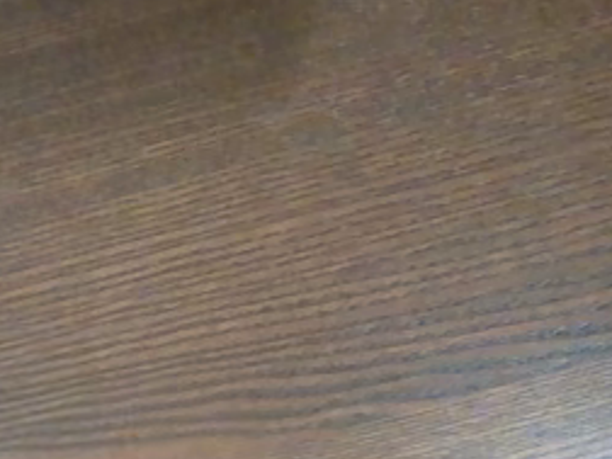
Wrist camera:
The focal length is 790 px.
The distance from the camera to the spot at pixel (550, 110) is 234 mm.
Measured from the camera, the spot at pixel (336, 438) is 238 mm away.
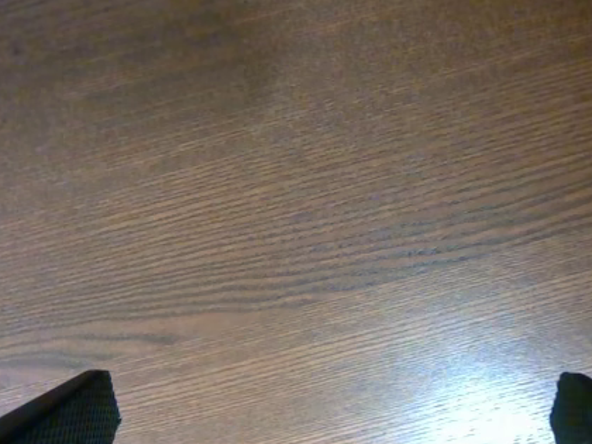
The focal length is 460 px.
The distance from the camera to the spot at pixel (203, 189) is 242 mm.
Measured from the camera, the spot at pixel (326, 258) is 240 mm away.
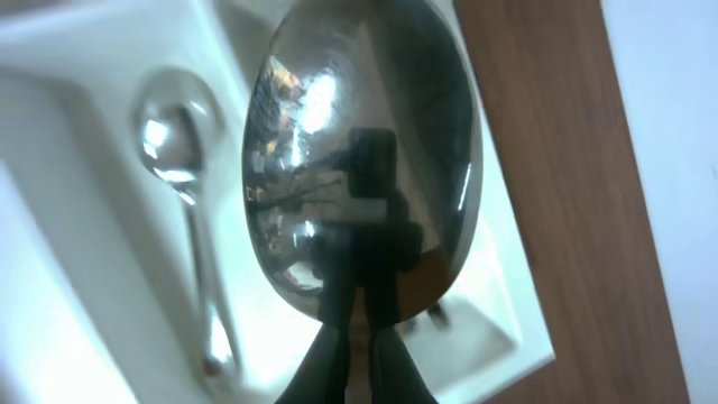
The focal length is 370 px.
The distance from the camera to the spot at pixel (246, 251) is 220 mm.
Measured from the camera, the spot at pixel (543, 148) is 279 mm away.
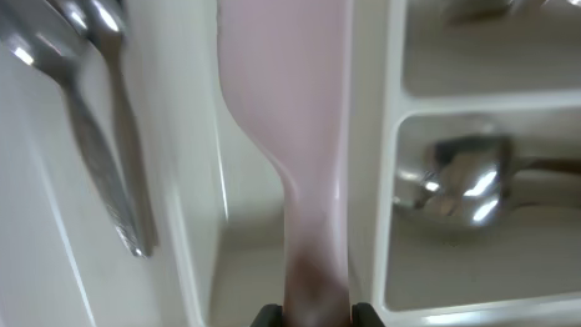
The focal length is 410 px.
The distance from the camera to the spot at pixel (233, 307) is 188 mm.
Measured from the camera, the spot at pixel (186, 185) is 199 mm away.
